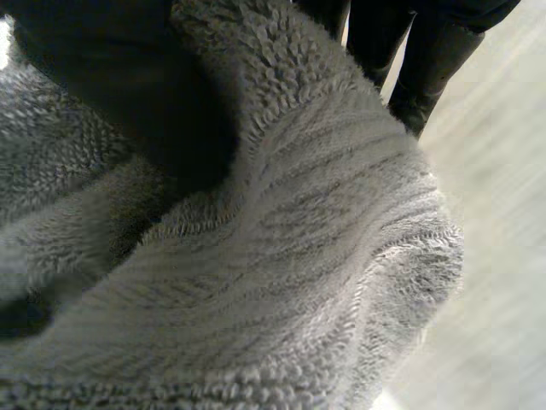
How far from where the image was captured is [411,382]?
0.560m

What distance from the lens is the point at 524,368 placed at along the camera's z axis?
0.490 m

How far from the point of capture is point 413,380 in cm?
56.0
